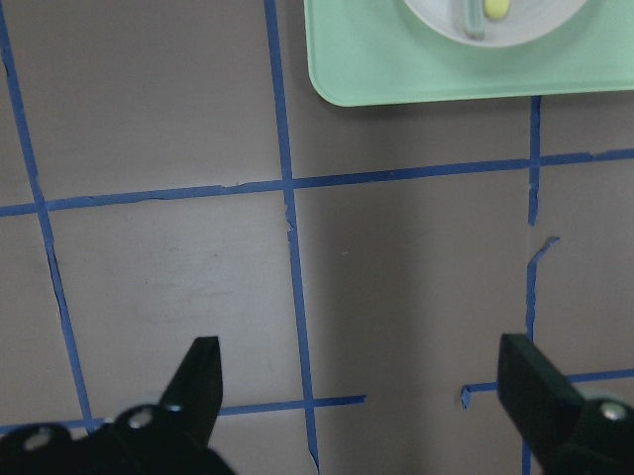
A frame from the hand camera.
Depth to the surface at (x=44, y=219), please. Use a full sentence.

The camera is separated from the surface at (x=44, y=219) by 44.8 cm.

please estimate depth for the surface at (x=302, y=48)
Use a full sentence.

Relative to the camera, the surface at (x=302, y=48) sits at a depth of 42.1 cm.

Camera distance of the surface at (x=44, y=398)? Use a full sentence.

Looking through the camera, the surface at (x=44, y=398) is about 49.1 cm away.

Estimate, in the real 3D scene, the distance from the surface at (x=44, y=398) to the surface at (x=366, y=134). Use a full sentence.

The Euclidean distance from the surface at (x=44, y=398) to the surface at (x=366, y=134) measures 43.5 cm.

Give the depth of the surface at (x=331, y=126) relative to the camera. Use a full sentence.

Along the camera's viewing axis, the surface at (x=331, y=126) is 43.7 cm out.

